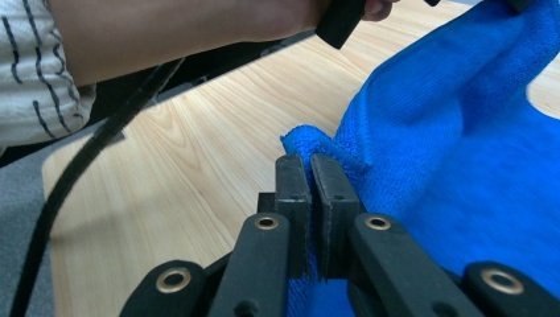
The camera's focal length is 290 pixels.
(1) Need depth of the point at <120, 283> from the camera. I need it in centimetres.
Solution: 19.3 cm
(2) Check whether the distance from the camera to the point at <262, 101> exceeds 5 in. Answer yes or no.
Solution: Yes
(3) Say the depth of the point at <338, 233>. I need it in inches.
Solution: 3.0 in
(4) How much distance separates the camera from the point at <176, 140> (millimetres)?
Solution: 294 mm
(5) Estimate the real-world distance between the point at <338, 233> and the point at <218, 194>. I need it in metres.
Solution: 0.174 m
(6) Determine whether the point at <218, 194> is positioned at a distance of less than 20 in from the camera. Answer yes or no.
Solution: Yes
